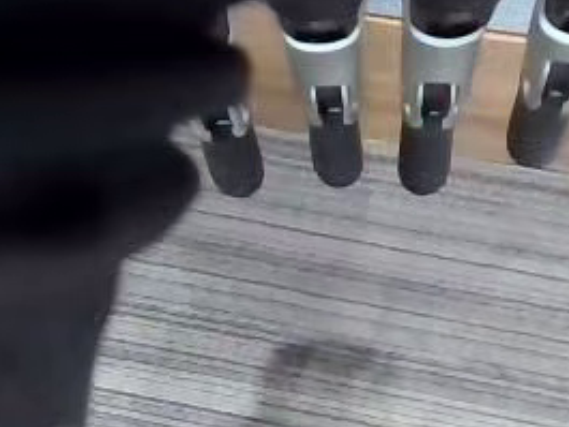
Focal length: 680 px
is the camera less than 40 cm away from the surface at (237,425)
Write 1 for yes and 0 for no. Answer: 0
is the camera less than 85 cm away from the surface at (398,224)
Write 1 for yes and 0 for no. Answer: 1
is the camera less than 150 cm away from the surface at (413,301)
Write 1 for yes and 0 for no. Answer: 1
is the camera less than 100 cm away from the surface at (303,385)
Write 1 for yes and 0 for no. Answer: 1
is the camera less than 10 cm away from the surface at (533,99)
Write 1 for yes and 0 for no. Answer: 0
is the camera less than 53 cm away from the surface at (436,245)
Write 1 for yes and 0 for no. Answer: 0
